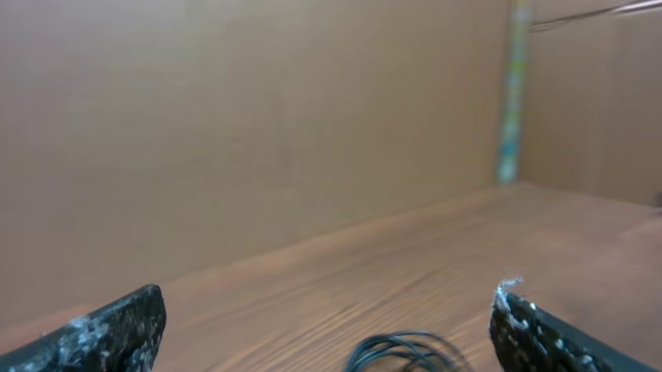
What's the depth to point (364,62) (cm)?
The distance from the camera to point (364,62) is 72.1 cm.
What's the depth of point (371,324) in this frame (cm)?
Seen from the camera, point (371,324) lies at a depth of 44.0 cm.
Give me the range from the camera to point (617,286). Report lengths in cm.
The z-distance from the camera to point (617,286) is 48.0 cm.
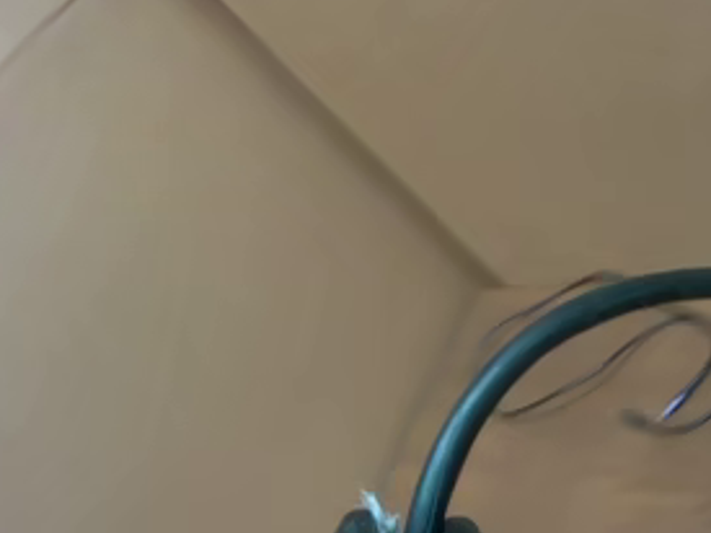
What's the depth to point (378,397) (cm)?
The distance from the camera to point (378,397) is 114.8 cm.
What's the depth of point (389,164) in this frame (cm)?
Seen from the camera, point (389,164) lies at a depth of 107.2 cm.
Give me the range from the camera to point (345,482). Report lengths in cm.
The z-distance from the camera to point (345,482) is 110.8 cm.
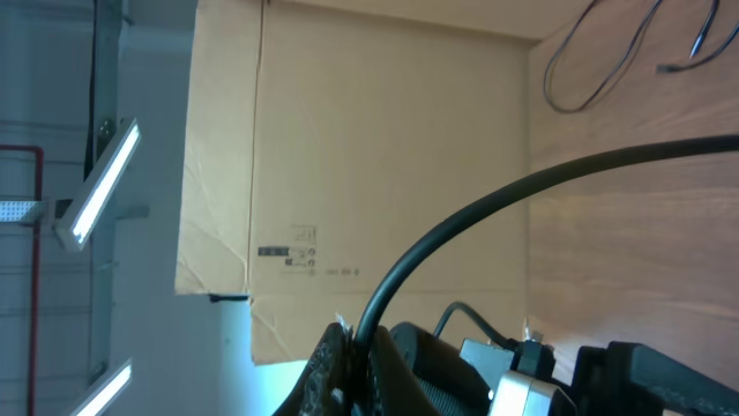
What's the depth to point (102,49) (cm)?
The distance from the camera to point (102,49) is 342.4 cm.
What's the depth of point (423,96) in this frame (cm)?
Seen from the camera, point (423,96) lies at a depth of 92.7 cm.
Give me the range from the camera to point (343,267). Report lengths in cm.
The z-distance from the camera to point (343,267) is 89.7 cm.
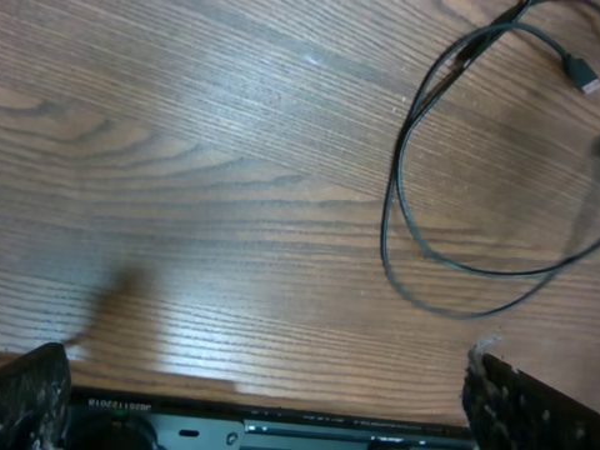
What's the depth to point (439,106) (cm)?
The distance from the camera to point (439,106) is 33.2 cm.
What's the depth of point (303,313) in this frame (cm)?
Seen from the camera, point (303,313) lies at a depth of 34.5 cm.
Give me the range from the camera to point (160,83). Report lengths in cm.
The z-distance from the camera to point (160,83) is 26.6 cm.
